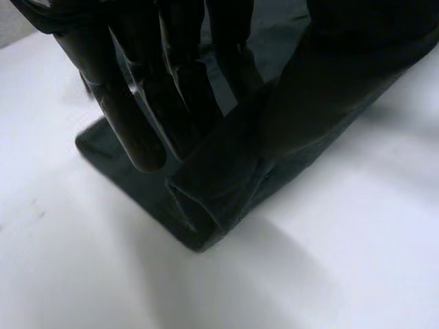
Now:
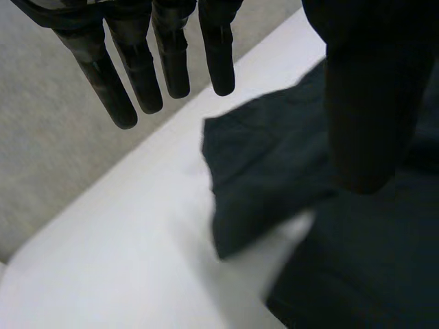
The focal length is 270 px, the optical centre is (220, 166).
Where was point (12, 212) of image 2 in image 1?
out of view
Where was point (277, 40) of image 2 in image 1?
out of view
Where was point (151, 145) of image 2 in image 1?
[22, 48]
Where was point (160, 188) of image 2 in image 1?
[24, 87]
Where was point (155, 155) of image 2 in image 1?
[25, 57]
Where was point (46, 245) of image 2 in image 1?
out of view
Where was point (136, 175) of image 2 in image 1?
out of view
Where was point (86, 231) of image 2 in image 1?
out of view
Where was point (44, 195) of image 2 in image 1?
out of view
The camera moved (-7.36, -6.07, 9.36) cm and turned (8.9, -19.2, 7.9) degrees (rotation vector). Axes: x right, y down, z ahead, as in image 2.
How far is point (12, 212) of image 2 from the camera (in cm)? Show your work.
Same point in image 1: out of view, so can't triangulate
Depth by eye ≈ 58.8 cm
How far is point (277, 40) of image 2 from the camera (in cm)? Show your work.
Same point in image 1: out of view, so can't triangulate
Depth by eye ≈ 70.5 cm
